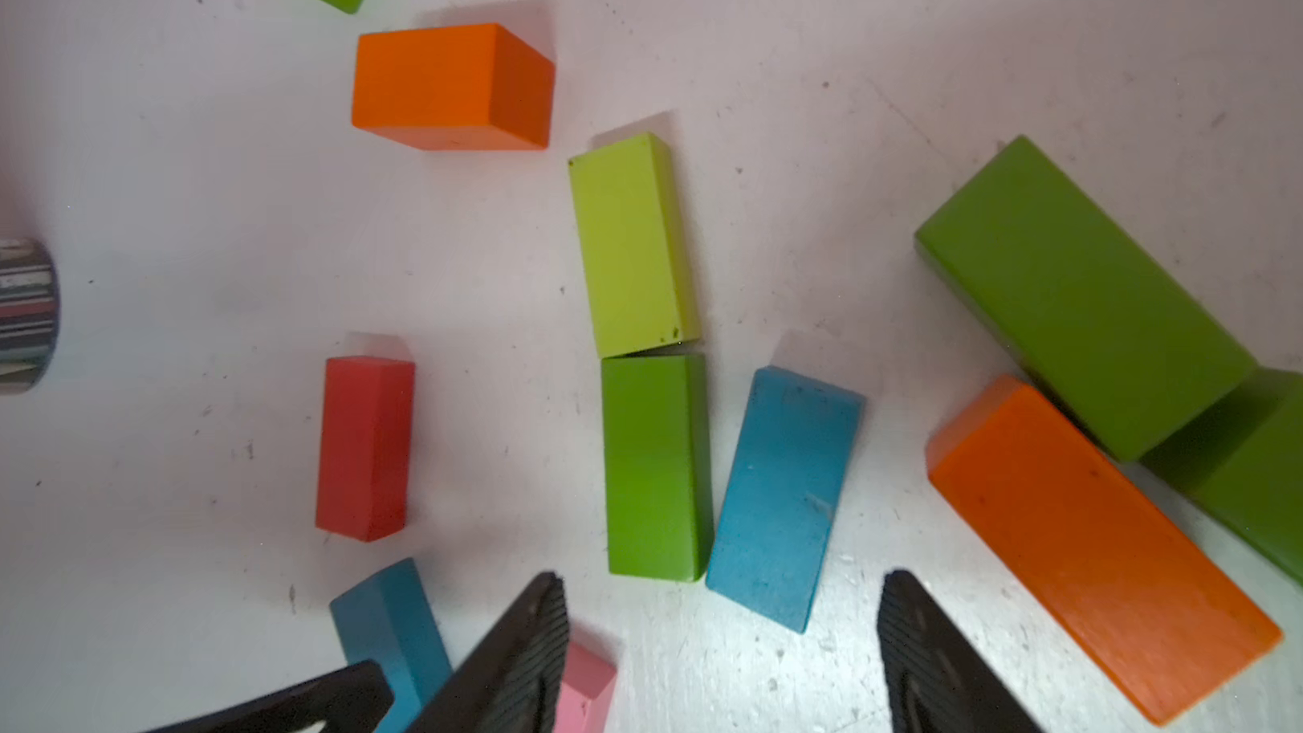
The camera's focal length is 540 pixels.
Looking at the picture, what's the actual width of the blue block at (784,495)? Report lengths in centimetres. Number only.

3.0

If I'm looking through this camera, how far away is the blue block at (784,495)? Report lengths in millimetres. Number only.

147

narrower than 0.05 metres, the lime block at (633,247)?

Yes.

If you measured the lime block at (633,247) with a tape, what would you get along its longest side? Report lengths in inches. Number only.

2.3

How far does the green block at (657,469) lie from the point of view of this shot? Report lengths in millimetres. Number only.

158

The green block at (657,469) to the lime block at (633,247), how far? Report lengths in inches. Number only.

2.4

